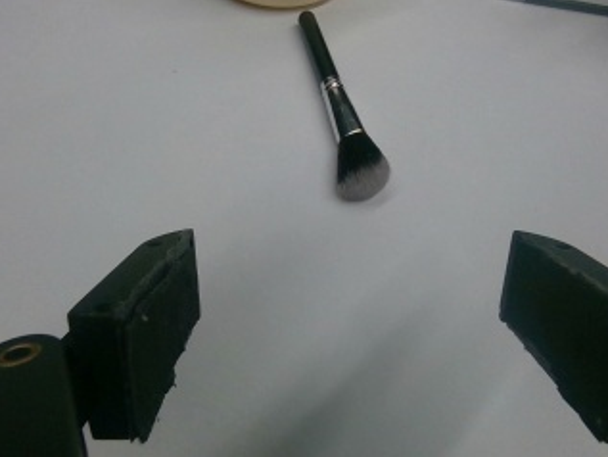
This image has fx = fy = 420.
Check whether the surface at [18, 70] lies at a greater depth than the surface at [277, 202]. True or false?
True.
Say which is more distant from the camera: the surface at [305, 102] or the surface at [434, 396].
The surface at [305, 102].
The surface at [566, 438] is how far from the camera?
About 0.141 metres.
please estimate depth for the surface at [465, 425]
About 0.142 metres.
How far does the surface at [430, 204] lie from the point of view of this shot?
About 0.198 metres.
